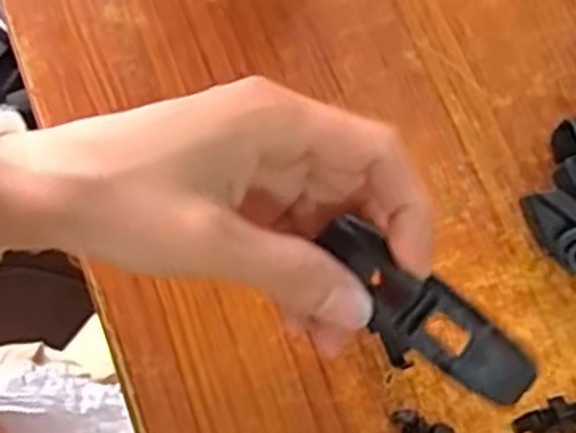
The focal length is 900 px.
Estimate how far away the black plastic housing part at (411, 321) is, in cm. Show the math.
Endpoints: (316, 238), (519, 401)
Real span: about 7.6 cm
Span in pixels = sqrt((519 - 316)^2 + (401 - 238)^2) = 260 px
Distance from the camera = focal length * real span / span in pixels = 900 * 7.6 / 260 = 26.3 cm
